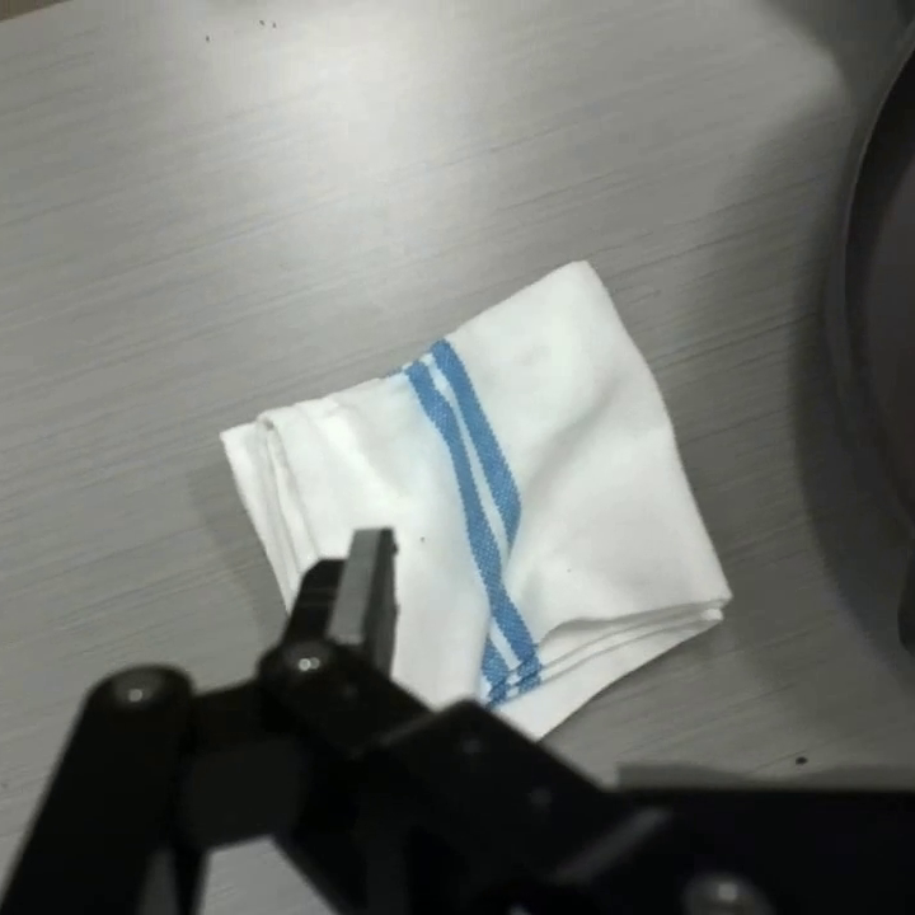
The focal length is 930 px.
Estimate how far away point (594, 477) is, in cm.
38.2
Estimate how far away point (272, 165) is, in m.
0.39
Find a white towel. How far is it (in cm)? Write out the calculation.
Pixel: (501, 453)
Edge pixels: (408, 365), (575, 709)
Size in the image = √((575 − 408)² + (709 − 365)²) = 382 px
Physical size ≈ 15.4 cm
Distance = focal length × physical size / size in the image = 930 × 15.4 / 382 = 37.5 cm
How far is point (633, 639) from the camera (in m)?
0.38
